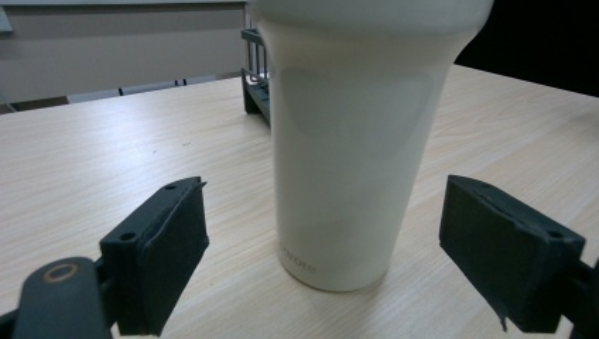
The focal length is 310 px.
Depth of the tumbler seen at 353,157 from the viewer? 0.139 m
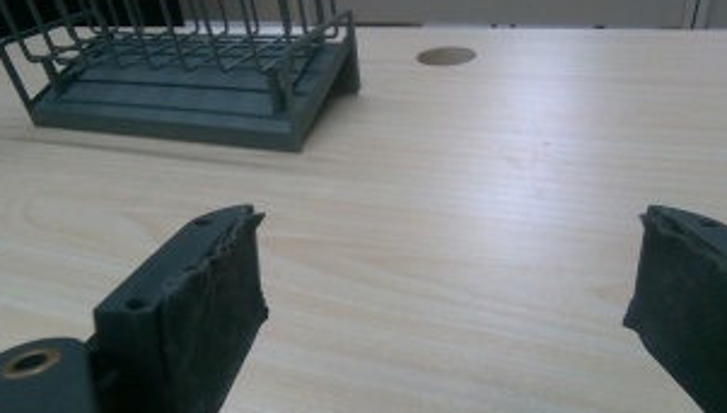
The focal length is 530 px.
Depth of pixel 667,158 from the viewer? 0.306 m
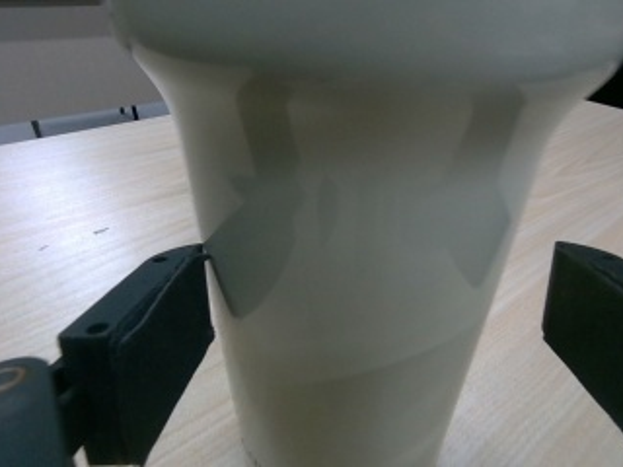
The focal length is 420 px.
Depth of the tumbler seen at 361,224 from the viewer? 0.080 m
